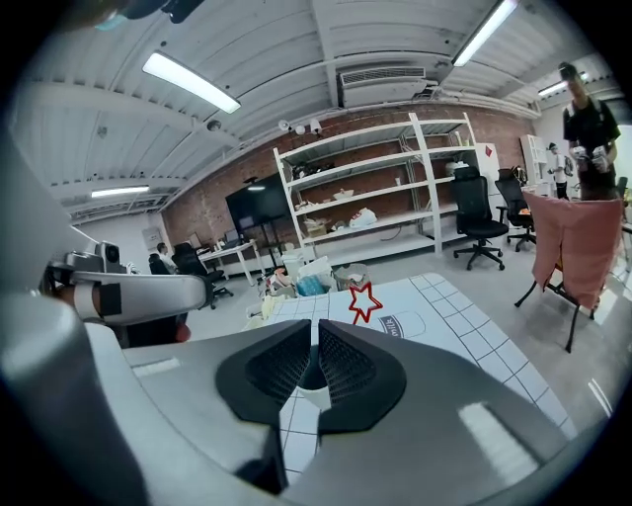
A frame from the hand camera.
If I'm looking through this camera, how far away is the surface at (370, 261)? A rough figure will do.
Approximately 90 inches.
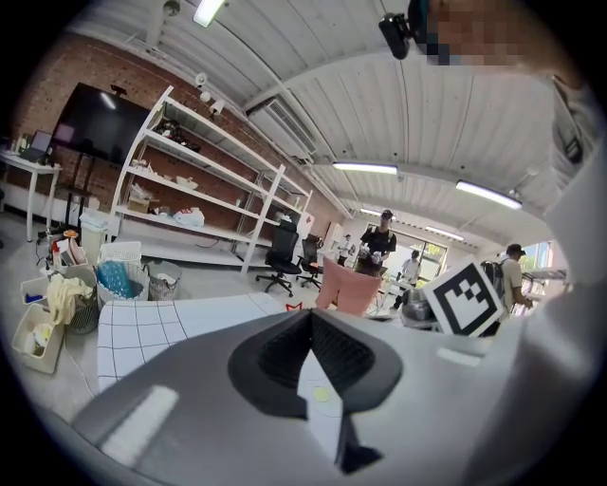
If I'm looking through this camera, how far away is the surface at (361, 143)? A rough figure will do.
Approximately 84 inches.
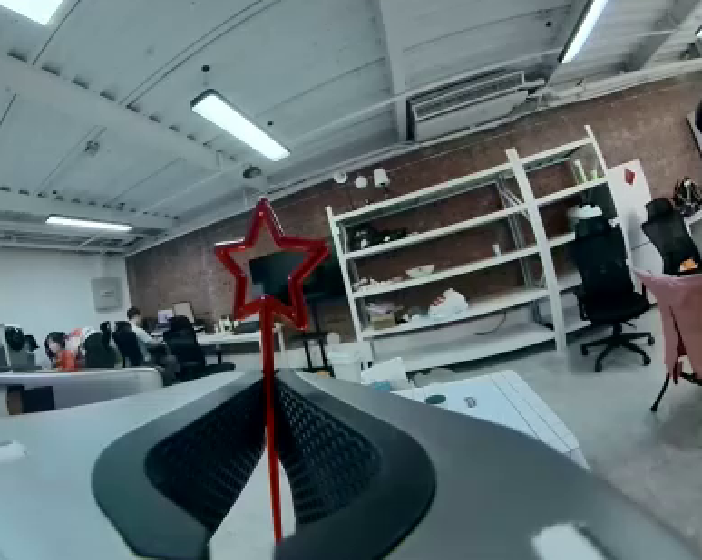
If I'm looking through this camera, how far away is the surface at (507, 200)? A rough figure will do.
Approximately 119 inches.
